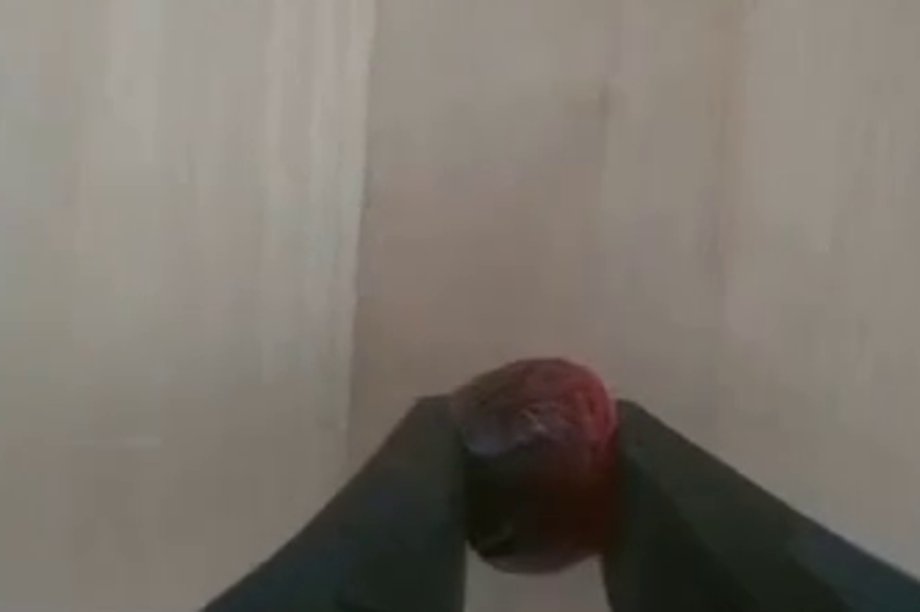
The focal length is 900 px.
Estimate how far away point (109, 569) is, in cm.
11.9
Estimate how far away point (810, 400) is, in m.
0.12
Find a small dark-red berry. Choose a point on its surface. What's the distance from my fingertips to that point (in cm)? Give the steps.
Where the fingertips would meet: at (511, 458), depth ≈ 10.9 cm
Small dark-red berry: at (538, 461), depth ≈ 9.5 cm
Forward = object depth − fingertip depth = 9.5 − 10.9 = -1.4 cm
Right of the fingertips ≈ 0.2 cm
Down from the fingertips ≈ -0.2 cm
Straight-line distance = √(forward² + right² + down²) = √((-1.4)² + 0.2² + (-0.2)²) = 1.4 cm
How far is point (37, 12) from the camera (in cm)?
12.0
